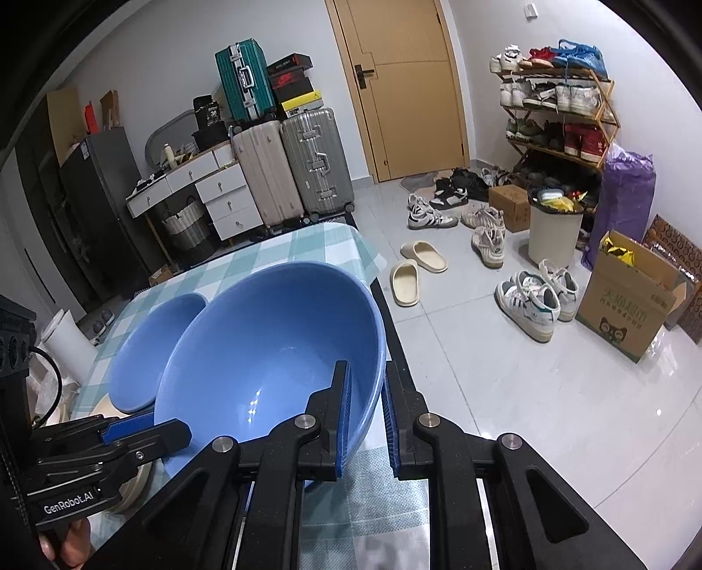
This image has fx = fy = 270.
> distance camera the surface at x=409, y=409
~0.09 m
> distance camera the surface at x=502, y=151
~1.92 m
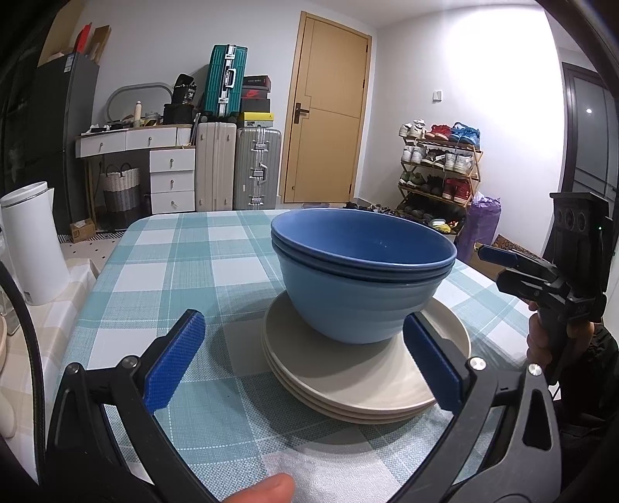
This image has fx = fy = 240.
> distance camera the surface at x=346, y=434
~0.16 m
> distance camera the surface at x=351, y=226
~0.32 m
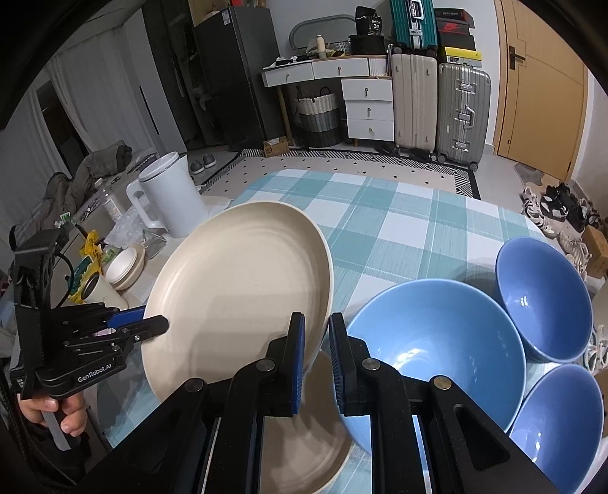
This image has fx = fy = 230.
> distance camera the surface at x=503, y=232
~0.34 m
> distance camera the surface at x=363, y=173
~1.47 m
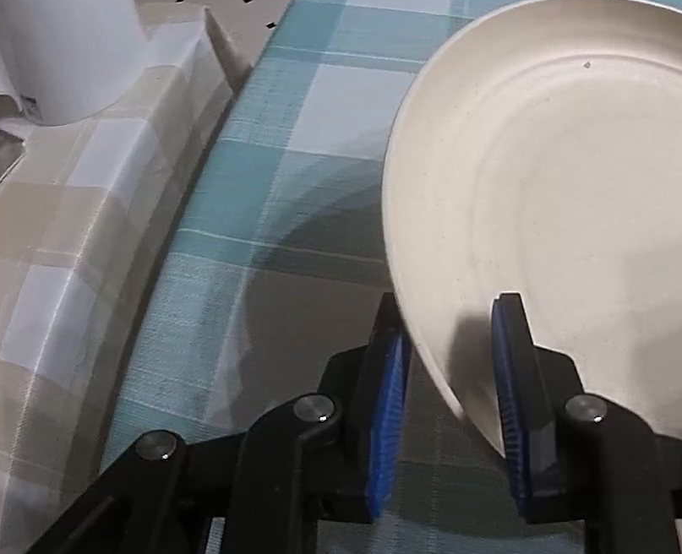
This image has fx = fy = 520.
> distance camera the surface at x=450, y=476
~0.20 m
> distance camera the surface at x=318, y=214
~0.28 m
